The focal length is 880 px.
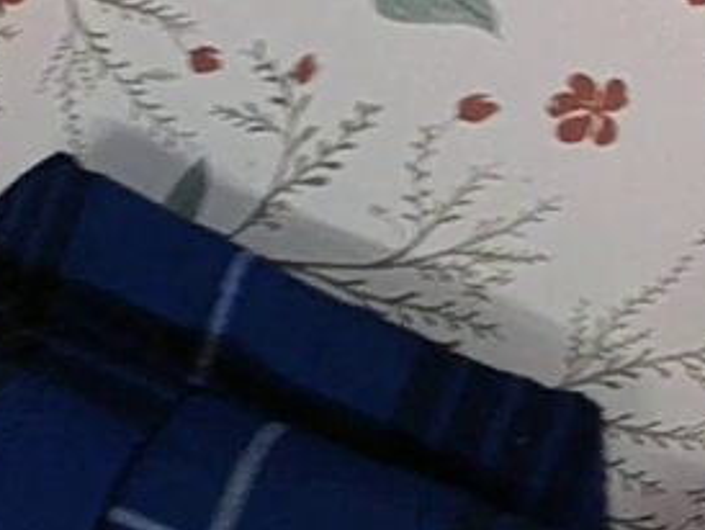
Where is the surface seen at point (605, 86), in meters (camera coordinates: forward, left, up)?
(0.173, -0.052, 0.037)

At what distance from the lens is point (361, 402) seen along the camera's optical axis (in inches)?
6.30

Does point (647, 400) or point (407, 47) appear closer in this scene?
point (647, 400)

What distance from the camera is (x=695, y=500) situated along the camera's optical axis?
0.148 m

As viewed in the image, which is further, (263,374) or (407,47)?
(407,47)

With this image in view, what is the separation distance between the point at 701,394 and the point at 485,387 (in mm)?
41

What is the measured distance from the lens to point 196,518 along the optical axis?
145mm

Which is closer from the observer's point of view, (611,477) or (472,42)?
(611,477)

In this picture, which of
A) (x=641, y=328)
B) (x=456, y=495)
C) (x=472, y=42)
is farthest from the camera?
(x=472, y=42)

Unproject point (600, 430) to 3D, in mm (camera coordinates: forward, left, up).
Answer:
(153, -45, -30)

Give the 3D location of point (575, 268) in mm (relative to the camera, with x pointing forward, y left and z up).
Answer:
(166, -43, 0)

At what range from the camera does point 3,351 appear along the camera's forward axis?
168 millimetres

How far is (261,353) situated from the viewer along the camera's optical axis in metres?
0.169

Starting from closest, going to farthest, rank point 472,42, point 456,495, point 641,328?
point 456,495 < point 641,328 < point 472,42

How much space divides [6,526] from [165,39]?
0.125 m

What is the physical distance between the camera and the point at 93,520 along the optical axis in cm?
14.8

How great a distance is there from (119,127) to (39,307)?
5.3 centimetres

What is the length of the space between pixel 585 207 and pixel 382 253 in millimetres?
42

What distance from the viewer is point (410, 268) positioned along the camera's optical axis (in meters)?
0.178

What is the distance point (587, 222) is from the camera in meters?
0.168

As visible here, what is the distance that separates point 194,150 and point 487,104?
0.069m

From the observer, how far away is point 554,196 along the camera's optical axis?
171 millimetres

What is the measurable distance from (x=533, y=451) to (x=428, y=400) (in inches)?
0.84
